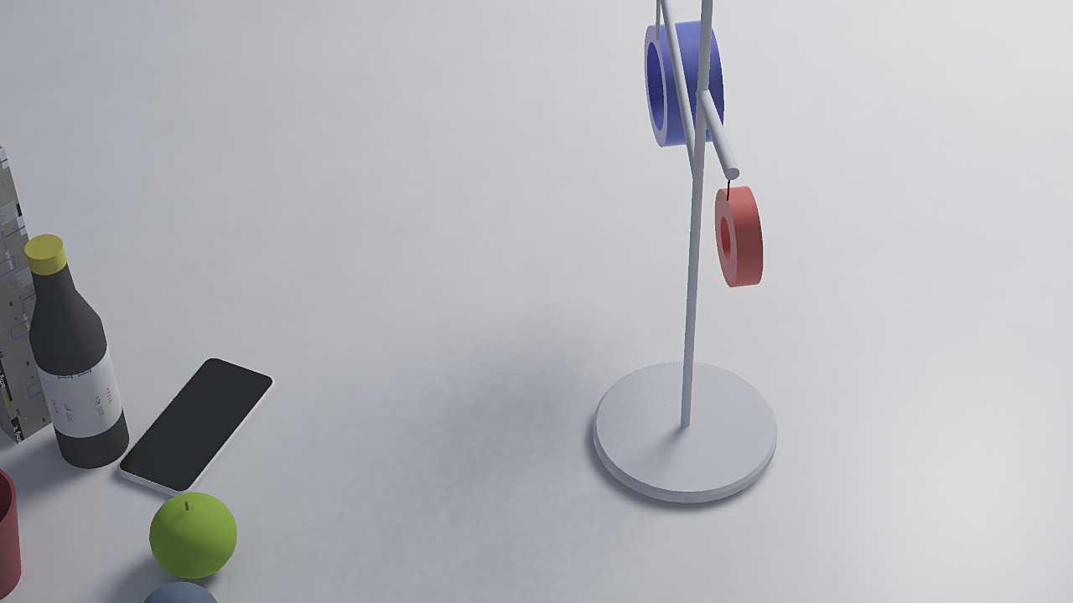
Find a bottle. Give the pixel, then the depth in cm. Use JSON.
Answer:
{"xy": [73, 362], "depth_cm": 157.7}

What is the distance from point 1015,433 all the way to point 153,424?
751mm

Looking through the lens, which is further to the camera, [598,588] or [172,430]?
[172,430]

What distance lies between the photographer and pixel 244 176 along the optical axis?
1948 mm

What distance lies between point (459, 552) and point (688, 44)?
18.16 inches

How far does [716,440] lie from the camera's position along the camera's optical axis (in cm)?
165.8

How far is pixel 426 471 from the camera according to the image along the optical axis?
165.7 centimetres

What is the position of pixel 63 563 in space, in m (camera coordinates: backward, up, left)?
(-1.591, -0.216, 0.390)

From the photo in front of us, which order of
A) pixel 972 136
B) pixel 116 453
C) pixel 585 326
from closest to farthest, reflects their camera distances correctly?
pixel 116 453 < pixel 585 326 < pixel 972 136

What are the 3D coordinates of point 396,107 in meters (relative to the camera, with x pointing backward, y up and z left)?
(-2.025, 0.204, 0.146)

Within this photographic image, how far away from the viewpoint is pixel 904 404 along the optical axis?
1.70 m

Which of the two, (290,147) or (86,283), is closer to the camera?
(86,283)

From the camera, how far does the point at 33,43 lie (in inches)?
83.42

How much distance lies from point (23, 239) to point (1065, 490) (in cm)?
89.1

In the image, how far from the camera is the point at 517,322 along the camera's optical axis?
178.7 centimetres

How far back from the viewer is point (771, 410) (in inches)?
66.29

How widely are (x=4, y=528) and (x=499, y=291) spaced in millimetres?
524

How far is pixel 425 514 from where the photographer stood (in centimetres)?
162.2
